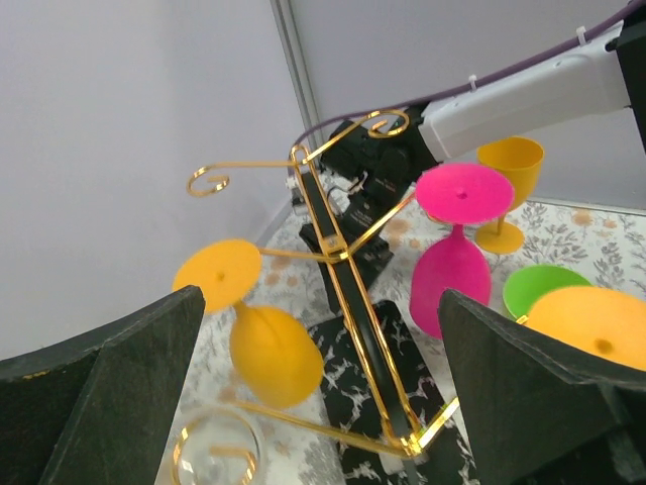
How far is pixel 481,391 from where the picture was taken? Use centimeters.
~10.9 cm
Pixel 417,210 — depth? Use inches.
~29.0 in
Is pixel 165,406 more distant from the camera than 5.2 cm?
Yes
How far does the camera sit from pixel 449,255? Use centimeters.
~36.1 cm
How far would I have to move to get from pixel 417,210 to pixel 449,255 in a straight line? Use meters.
~0.388 m
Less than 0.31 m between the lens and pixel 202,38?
No
